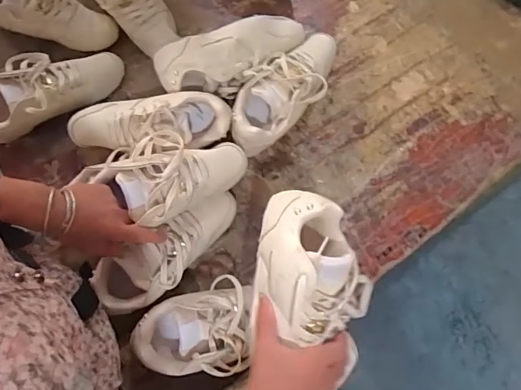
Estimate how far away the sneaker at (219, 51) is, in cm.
71.8
